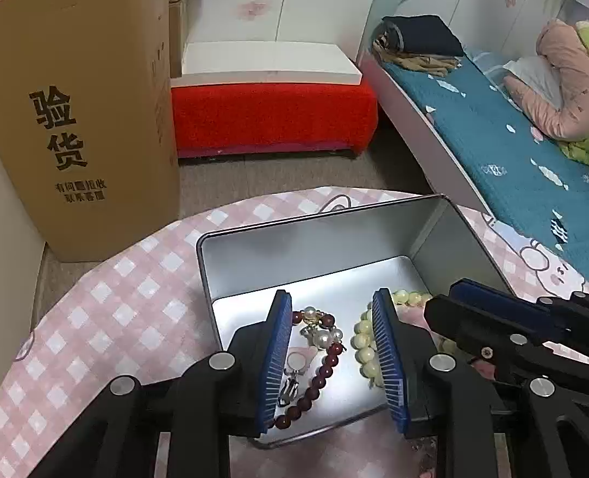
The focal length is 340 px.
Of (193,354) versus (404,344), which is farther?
(193,354)

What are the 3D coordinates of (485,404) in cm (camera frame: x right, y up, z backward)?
(4.1, -3.8, -5.9)

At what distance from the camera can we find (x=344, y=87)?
1125 mm

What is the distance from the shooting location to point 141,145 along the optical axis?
709 mm

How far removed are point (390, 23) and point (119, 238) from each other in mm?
1249

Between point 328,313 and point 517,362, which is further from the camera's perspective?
point 328,313

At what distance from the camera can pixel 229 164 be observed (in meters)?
1.311

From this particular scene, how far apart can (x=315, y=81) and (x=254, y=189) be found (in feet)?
1.509

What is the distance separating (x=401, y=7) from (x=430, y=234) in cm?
144.0

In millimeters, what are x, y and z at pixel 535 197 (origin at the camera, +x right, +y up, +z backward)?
(689, 109, -782)

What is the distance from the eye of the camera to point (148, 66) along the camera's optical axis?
0.592 metres

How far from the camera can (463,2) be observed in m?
1.150

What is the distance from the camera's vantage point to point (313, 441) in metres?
0.161

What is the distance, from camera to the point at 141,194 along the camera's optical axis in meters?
0.822

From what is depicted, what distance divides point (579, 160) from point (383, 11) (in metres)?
1.060

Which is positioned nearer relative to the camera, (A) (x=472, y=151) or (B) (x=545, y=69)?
(A) (x=472, y=151)

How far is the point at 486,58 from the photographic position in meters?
1.308

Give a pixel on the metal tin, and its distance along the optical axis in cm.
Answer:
[312, 243], 18.3 cm
